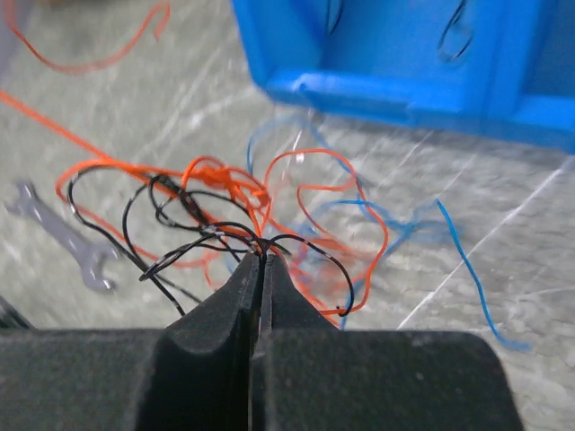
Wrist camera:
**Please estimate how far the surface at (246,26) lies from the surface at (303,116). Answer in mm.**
92

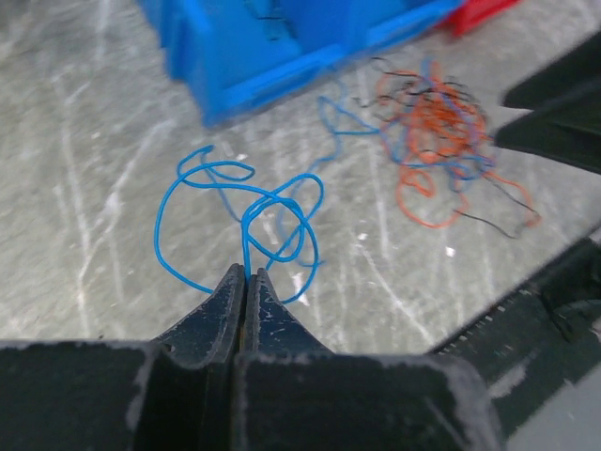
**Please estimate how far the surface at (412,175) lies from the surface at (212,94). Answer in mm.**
239

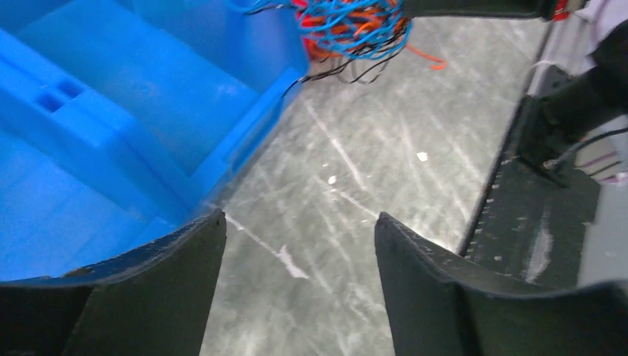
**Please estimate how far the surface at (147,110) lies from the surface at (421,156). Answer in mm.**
263

